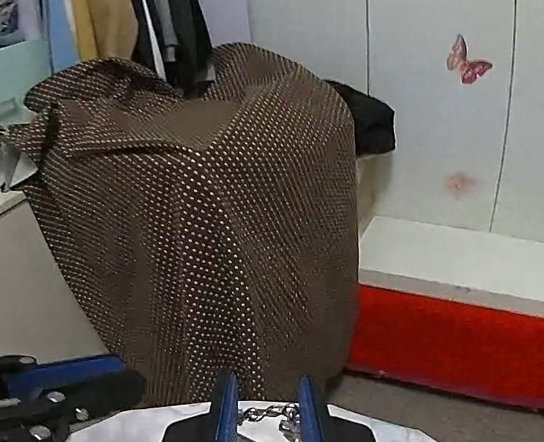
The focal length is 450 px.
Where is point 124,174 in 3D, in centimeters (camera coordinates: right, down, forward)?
(-23.9, -7.9, 70.8)

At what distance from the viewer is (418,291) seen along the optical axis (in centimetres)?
107.5

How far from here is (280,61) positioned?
1.009m

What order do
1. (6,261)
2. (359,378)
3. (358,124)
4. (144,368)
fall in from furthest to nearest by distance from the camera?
(359,378), (358,124), (144,368), (6,261)

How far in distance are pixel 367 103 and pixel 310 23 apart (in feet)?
1.076

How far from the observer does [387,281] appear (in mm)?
1107

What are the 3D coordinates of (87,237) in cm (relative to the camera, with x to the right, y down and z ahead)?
(-36.2, 2.6, 83.9)

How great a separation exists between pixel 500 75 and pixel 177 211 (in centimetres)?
91.2

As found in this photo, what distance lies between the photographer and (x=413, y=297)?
107.1 centimetres

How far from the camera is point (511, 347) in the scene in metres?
0.968

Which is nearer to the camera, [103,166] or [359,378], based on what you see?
[103,166]

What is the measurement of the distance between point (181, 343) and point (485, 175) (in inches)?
36.64

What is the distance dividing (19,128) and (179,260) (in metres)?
0.447

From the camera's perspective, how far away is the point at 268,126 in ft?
2.474

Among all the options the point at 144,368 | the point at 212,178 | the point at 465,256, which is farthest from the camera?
the point at 465,256

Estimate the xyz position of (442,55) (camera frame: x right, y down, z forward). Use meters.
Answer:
(0.449, -0.450, 1.089)

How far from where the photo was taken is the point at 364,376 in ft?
4.165

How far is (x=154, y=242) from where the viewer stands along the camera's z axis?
2.379ft

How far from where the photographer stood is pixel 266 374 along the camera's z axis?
734 mm

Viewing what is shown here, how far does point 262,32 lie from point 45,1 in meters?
0.637

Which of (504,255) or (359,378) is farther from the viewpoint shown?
(359,378)

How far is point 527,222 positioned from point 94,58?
1.221 metres

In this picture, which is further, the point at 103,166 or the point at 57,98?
the point at 57,98
